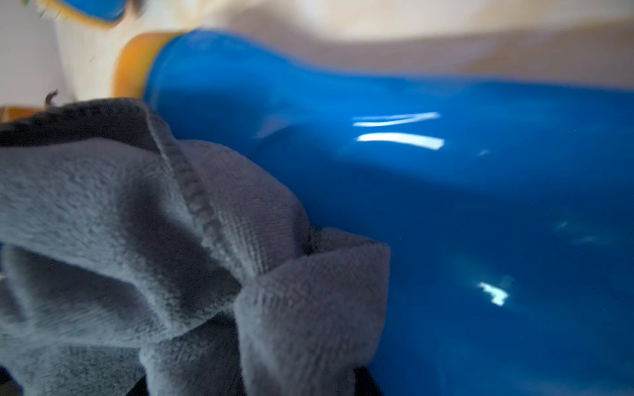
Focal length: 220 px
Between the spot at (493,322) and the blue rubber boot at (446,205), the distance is 4.3 cm.
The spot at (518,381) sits 7.7 cm from the camera.
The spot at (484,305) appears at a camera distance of 7.9 cm.
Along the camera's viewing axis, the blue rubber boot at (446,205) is 7.6 cm out.
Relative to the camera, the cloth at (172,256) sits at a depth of 7.3 cm.
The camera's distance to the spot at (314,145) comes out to 9.3 cm.
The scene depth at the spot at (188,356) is 7.5 cm.
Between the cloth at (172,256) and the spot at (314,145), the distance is 6.4 cm.
